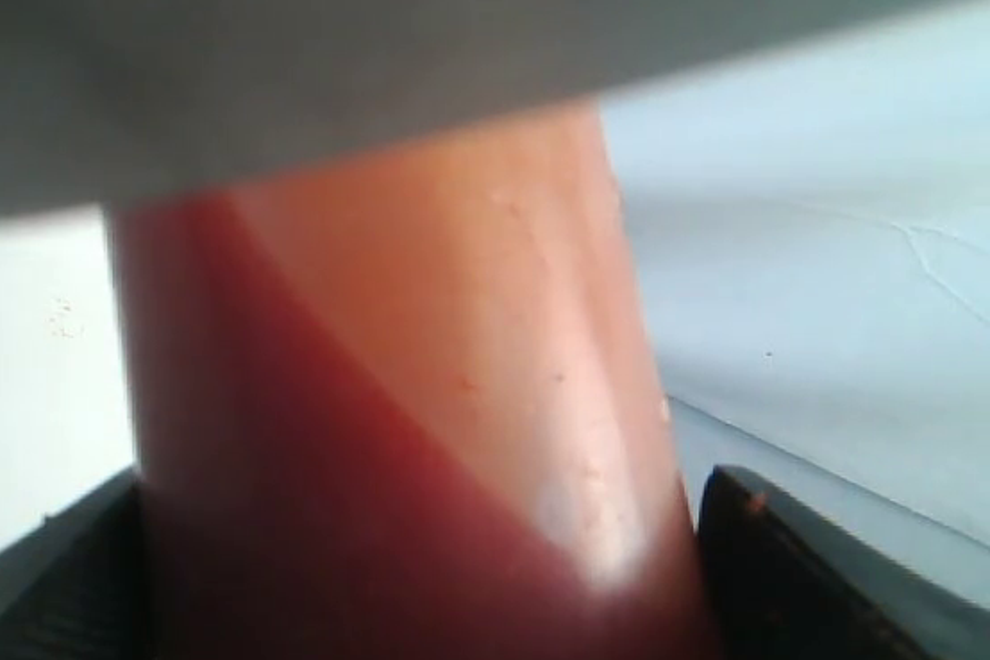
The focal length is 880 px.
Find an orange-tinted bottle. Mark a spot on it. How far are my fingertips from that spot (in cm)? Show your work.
Where the fingertips would meet: pixel (427, 566), depth ~ 12.0 cm
Orange-tinted bottle: pixel (424, 551), depth ~ 8.9 cm
Ahead = object depth - fingertip depth = 8.9 - 12.0 = -3.1 cm
Right of the fingertips ~ -0.1 cm
Down from the fingertips ~ -1.0 cm
Distance = sqrt(ahead**2 + right**2 + down**2) = sqrt((-3.1)**2 + (-0.1)**2 + (-1.0)**2) = 3.3 cm
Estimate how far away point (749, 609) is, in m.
0.10
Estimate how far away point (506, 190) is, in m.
0.10
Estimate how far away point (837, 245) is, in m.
0.95
